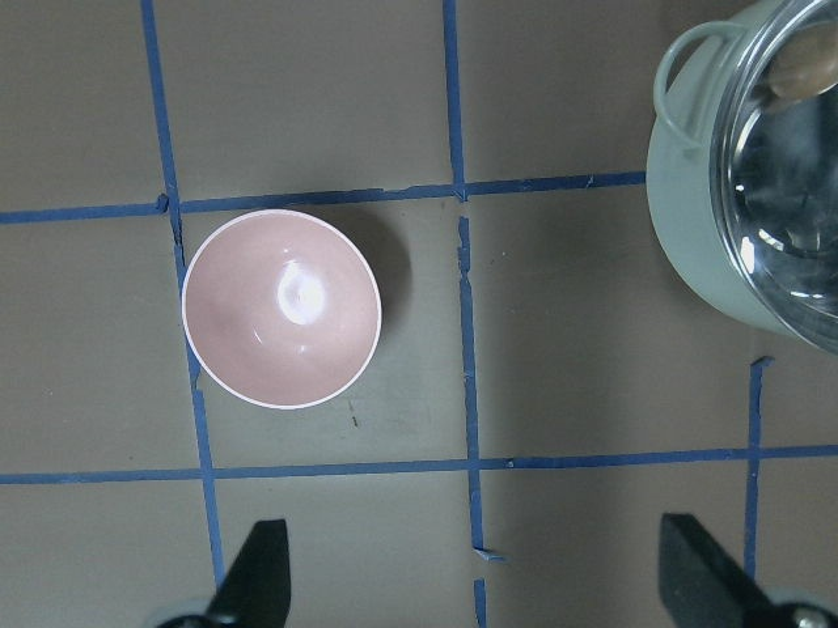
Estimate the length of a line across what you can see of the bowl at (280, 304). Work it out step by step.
Actual size: about 15.1 cm
Edge pixels: (281, 209), (281, 408)
Size in the image = 408 - 209 = 199 px
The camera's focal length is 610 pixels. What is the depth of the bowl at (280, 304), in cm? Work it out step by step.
Depth = focal length * actual size / size in the image = 610 * 15.1 / 199 = 46.3 cm
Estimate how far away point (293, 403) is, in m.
0.466
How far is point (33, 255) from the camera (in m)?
0.521
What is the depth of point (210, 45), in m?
0.482
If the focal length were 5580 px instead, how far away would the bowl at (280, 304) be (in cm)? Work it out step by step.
Depth = focal length * actual size / size in the image = 5580 * 15.1 / 199 = 423.4 cm
